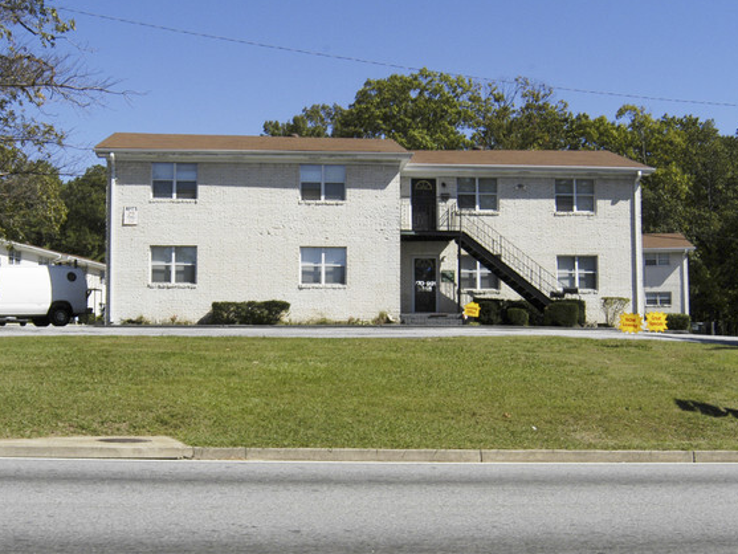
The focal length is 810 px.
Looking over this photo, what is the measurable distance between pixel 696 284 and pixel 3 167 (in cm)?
4588

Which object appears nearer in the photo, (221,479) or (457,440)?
(221,479)

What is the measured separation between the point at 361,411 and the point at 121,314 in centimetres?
1750

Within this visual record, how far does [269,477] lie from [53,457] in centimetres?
298

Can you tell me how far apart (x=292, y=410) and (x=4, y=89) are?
29.8 feet

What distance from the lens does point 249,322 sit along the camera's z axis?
2733 centimetres

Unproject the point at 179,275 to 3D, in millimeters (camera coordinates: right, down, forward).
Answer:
(-6616, -70, 28134)

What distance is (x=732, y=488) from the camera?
8473mm

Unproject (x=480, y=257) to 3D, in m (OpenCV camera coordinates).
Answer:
(4.07, -0.70, 29.58)

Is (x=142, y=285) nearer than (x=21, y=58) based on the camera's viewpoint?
No

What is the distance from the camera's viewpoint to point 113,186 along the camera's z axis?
1099 inches

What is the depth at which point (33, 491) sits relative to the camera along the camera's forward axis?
7.66m

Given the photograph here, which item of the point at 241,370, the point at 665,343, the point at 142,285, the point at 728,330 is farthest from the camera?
the point at 728,330

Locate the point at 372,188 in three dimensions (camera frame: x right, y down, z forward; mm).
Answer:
(141, -3139, 28766)

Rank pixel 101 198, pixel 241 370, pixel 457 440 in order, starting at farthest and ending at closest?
pixel 101 198 → pixel 241 370 → pixel 457 440

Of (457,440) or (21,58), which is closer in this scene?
(457,440)

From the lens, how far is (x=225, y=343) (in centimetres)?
1803

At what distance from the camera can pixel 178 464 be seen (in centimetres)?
952

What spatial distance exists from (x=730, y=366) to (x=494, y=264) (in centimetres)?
1326

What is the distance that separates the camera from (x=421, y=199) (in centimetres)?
3111

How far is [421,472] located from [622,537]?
10.7ft

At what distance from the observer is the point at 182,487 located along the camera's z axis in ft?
26.4

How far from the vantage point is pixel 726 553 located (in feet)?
19.4
